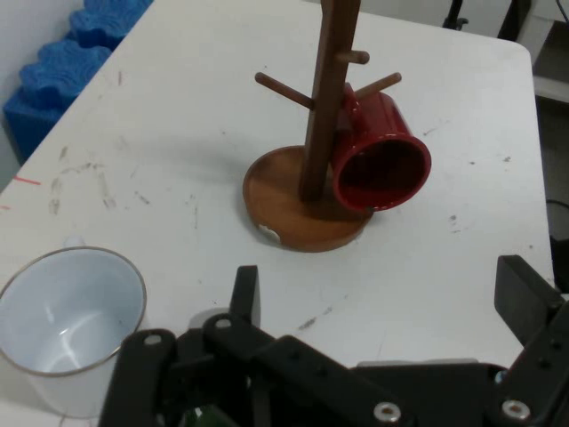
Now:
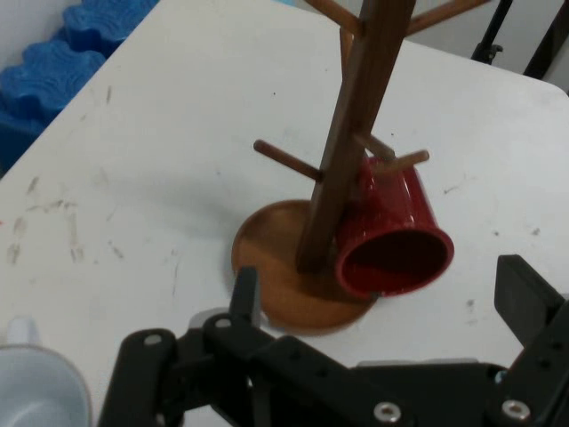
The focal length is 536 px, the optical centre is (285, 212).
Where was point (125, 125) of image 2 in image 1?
[137, 101]
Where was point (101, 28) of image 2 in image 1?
[105, 26]
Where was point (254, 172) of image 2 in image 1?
[254, 130]
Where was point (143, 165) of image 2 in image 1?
[157, 131]
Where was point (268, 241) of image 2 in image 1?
[273, 180]
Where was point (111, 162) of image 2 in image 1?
[129, 130]
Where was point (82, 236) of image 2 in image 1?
[111, 189]
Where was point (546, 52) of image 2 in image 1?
[511, 30]
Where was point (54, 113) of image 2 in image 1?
[71, 99]
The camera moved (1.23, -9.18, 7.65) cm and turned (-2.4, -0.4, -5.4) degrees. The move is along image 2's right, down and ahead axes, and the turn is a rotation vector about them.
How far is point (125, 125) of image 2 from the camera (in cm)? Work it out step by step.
Same point in image 1: (137, 101)
Lens distortion: small
Corrected for the turn = (137, 101) rotated by (2.4, 0.4, 5.4) degrees = (152, 64)
Disparity in y = 64 - 125 = -61 px
Pixels from centre = 64 - 212 = -148 px
Depth = (focal length × move down - pixels from centre × move ahead) / disparity = (536 × (-9.18) - (-148) × 7.65) / (-61) = (-4920.48 - (-1132.2)) / (-61) = -3788.28 / (-61) = 62.1 cm
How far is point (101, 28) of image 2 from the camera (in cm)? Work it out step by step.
Same point in image 1: (105, 26)
Lens distortion: small
Corrected for the turn = (105, 26) rotated by (2.4, 0.4, 5.4) degrees = (126, -15)
Disparity in y = -15 - 28 = -43 px
Pixels from centre = -15 - 212 = -227 px
Depth = (focal length × move down - pixels from centre × move ahead) / disparity = (536 × (-9.18) - (-227) × 7.65) / (-43) = (-4920.48 - (-1736.55)) / (-43) = -3183.93 / (-43) = 74.0 cm
